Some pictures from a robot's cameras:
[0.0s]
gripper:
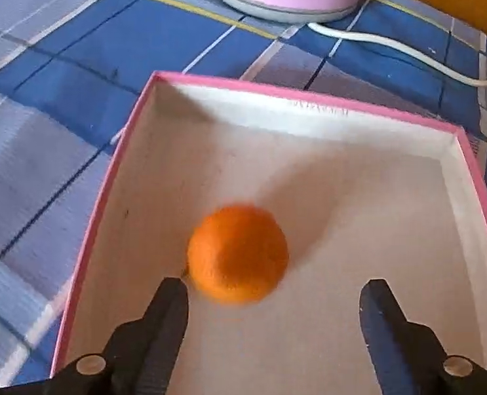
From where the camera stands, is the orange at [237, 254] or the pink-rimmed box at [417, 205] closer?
the orange

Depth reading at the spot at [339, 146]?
23.1 cm

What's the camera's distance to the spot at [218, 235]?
14.7 cm

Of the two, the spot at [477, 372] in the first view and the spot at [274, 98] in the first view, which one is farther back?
the spot at [274, 98] in the first view

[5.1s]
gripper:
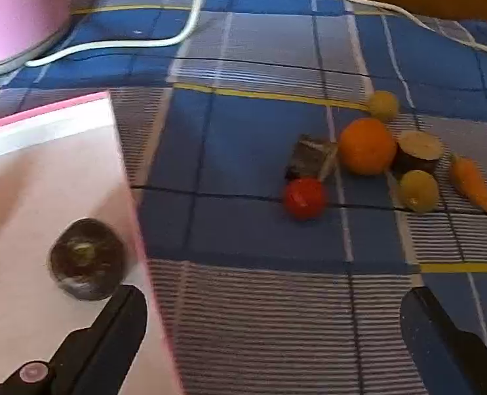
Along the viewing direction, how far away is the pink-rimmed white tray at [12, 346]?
18.1 cm

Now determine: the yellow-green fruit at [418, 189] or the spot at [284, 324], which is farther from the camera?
the yellow-green fruit at [418, 189]

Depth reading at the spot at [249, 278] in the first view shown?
14.8 cm

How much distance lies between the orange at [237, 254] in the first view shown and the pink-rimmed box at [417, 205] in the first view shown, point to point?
12.2 cm

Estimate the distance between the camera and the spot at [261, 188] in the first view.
20.8 cm

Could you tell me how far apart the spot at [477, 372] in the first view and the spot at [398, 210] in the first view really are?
14.8 cm

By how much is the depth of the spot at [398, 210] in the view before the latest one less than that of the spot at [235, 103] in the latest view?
10.5 cm

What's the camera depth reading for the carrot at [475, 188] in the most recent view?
25.3 cm

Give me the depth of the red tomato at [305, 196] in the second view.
23.6 cm

